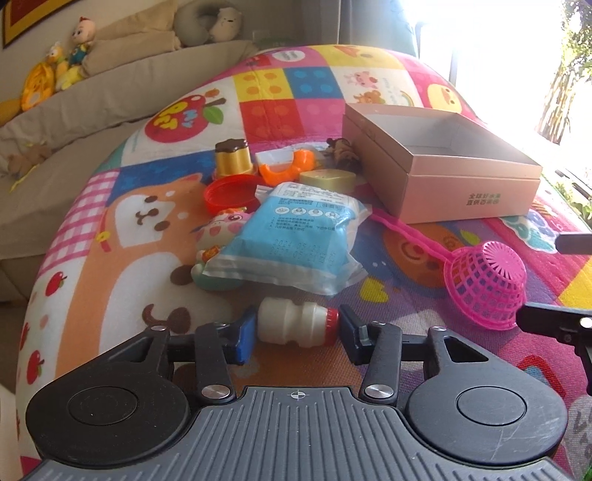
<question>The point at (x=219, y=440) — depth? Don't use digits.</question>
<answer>Four centimetres</answer>
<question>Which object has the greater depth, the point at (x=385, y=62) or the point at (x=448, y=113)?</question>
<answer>The point at (x=385, y=62)</answer>
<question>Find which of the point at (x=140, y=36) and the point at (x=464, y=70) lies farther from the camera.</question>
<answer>The point at (x=464, y=70)</answer>
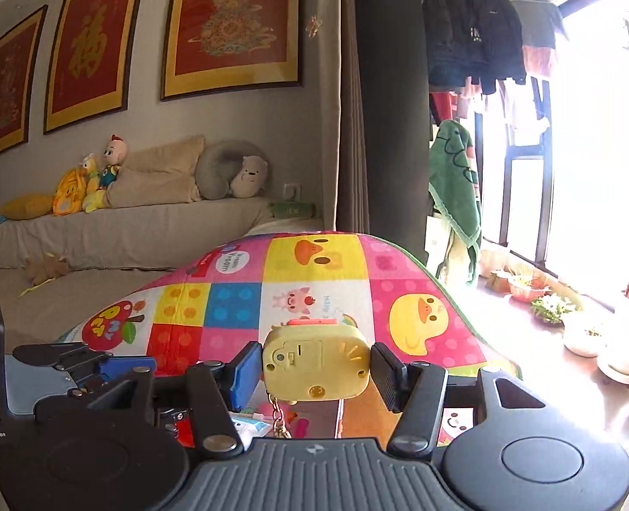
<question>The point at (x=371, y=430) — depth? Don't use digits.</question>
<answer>Thirty-six centimetres</answer>
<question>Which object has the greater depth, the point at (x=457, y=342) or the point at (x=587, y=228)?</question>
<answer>The point at (x=587, y=228)</answer>
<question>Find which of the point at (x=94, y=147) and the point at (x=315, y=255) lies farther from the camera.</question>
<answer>The point at (x=94, y=147)</answer>
